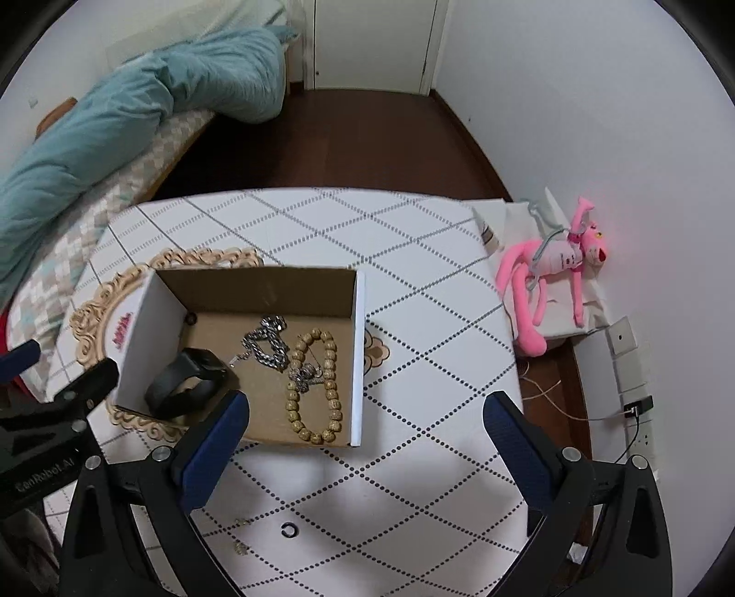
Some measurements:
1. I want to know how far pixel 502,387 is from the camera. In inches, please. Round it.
9 in
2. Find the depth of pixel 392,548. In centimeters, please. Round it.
17 cm
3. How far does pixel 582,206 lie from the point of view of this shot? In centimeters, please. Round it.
53 cm
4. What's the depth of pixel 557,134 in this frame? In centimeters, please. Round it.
60 cm
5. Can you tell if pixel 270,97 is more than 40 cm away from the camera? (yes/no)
yes
